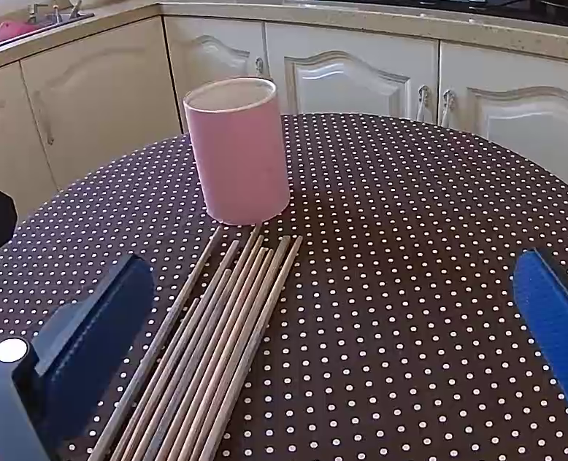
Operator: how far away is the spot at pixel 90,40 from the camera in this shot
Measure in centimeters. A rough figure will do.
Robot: 100cm
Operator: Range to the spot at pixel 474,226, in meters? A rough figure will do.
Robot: 0.36m
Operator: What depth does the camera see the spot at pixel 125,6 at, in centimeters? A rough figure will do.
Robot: 112cm
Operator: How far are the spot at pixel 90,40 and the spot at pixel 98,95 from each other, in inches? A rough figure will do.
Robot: 6in
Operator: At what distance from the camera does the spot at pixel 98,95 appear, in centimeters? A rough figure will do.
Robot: 108cm
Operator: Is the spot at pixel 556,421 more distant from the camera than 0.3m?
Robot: no
